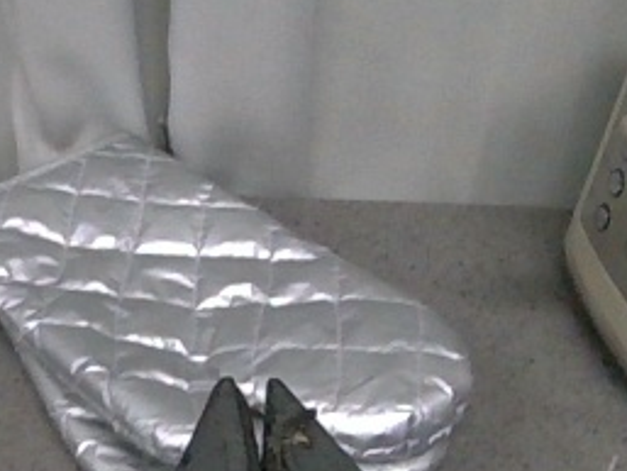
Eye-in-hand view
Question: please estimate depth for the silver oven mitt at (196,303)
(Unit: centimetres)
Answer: 47 centimetres

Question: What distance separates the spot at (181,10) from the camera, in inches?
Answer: 20 inches

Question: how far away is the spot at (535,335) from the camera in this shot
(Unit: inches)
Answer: 21 inches

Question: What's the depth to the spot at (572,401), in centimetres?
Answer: 50 centimetres

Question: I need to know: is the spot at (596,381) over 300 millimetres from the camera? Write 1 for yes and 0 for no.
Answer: 1

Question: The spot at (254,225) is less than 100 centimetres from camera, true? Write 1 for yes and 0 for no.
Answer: 1

